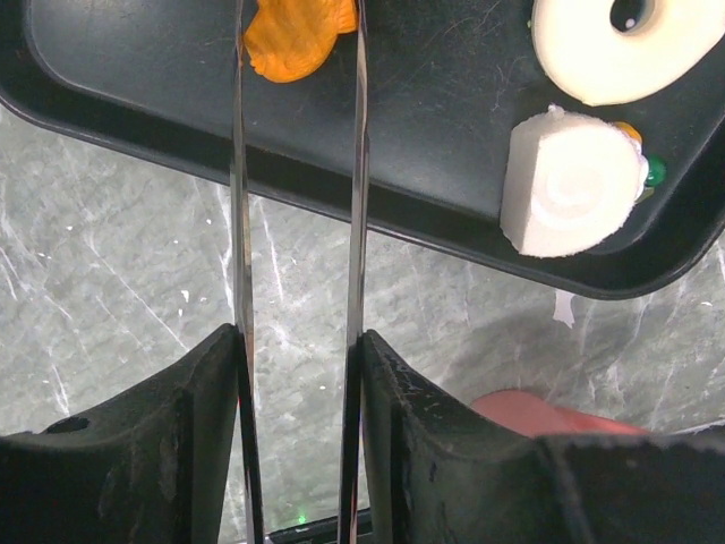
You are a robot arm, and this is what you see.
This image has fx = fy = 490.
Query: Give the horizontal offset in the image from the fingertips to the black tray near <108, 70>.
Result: 9.4 cm left
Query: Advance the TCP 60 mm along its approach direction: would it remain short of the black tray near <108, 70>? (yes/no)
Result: yes
